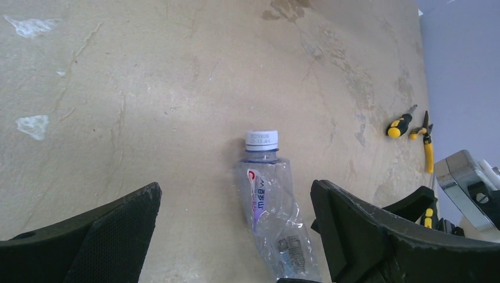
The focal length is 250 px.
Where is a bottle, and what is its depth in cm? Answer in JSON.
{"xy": [271, 209], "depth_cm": 24.1}
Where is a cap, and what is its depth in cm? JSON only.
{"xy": [261, 141], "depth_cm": 24.0}
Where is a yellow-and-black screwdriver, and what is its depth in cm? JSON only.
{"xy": [398, 128], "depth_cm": 46.5}
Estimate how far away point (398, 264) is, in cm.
6.7
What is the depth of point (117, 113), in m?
0.20
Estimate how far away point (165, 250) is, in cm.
20.8
